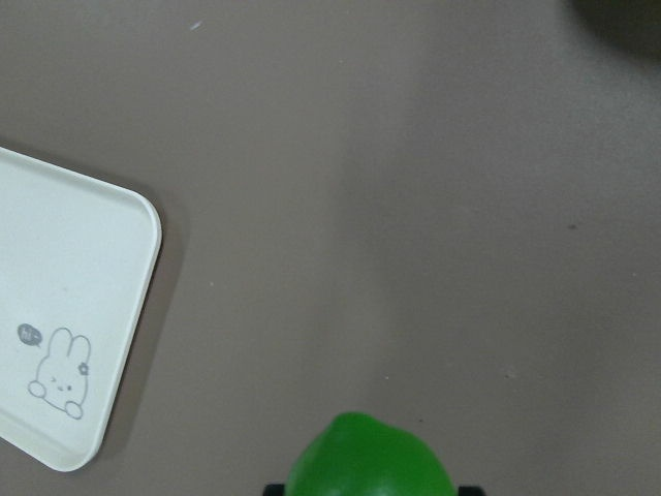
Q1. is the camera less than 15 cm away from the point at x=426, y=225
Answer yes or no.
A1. No

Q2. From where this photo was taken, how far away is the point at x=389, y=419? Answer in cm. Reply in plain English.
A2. Seen from the camera, the point at x=389, y=419 lies at a depth of 30.1 cm.

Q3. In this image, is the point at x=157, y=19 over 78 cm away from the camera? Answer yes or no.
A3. No

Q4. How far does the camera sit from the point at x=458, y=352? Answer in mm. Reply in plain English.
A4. The point at x=458, y=352 has a depth from the camera of 291 mm.

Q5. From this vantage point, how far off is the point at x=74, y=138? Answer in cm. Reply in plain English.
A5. Relative to the camera, the point at x=74, y=138 sits at a depth of 39.6 cm.

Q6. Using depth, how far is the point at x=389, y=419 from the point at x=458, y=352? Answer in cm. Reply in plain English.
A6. In the real scene, the point at x=389, y=419 and the point at x=458, y=352 are separated by 6.0 cm, point to point.

